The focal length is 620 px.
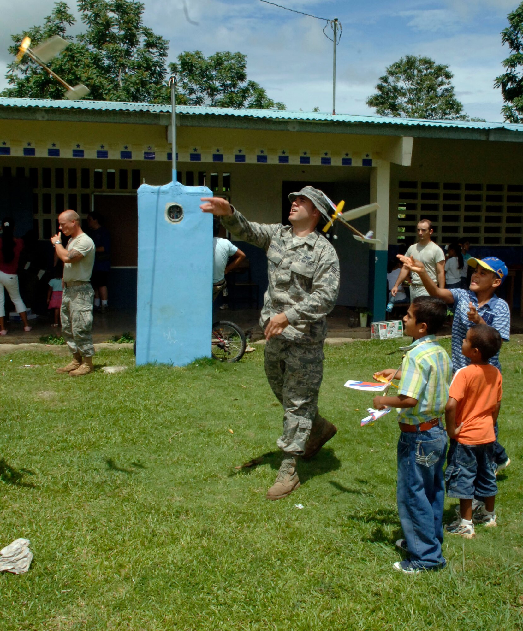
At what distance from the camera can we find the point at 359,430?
207 inches

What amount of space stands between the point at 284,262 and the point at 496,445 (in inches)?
72.7

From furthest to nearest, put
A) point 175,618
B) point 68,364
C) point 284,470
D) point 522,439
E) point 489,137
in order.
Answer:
point 489,137 → point 68,364 → point 522,439 → point 284,470 → point 175,618

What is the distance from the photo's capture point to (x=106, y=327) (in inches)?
397

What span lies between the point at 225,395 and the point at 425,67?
1106 inches

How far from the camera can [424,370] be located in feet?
9.61

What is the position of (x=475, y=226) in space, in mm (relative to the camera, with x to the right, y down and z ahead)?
(4597, -1906, 13203)

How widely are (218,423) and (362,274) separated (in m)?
7.93

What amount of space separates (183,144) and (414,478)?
7676mm

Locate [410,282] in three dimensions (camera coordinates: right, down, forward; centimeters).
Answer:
(227, -51, 938)

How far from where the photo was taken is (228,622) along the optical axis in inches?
104

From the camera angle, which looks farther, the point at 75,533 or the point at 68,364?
the point at 68,364

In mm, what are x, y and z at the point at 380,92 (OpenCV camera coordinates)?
(5963, -11161, 30766)

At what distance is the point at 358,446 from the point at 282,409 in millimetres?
1055

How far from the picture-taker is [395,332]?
31.7 ft

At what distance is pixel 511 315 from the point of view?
1199 cm

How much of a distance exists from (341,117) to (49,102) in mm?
4421

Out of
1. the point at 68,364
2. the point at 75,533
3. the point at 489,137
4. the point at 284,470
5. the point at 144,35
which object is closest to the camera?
the point at 75,533

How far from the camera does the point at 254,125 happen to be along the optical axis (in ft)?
28.4

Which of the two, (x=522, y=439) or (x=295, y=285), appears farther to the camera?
(x=522, y=439)

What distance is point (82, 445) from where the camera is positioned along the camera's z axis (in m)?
4.70

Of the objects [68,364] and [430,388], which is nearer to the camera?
[430,388]

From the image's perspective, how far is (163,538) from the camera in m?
3.32
